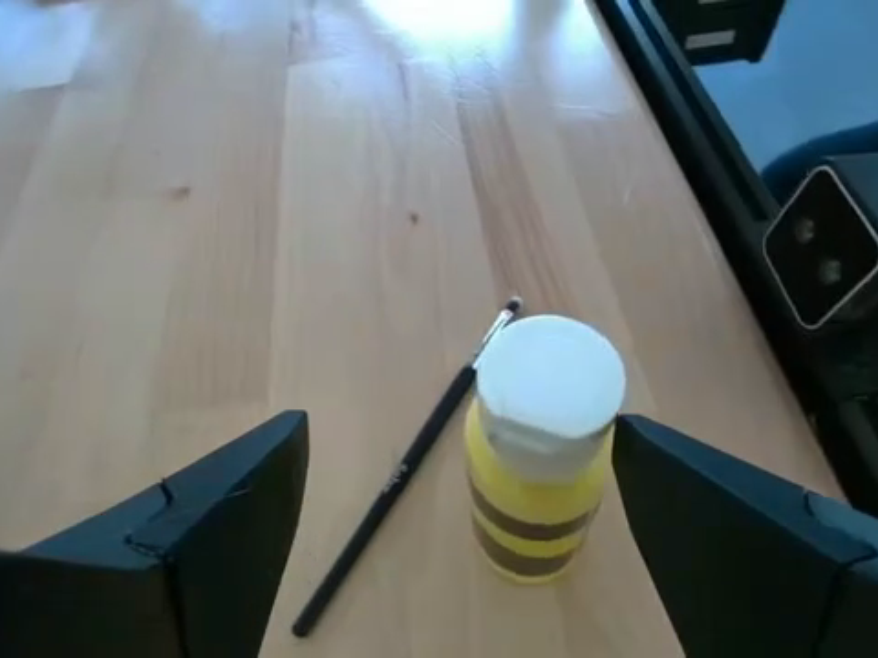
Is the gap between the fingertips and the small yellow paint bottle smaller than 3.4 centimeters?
Yes.
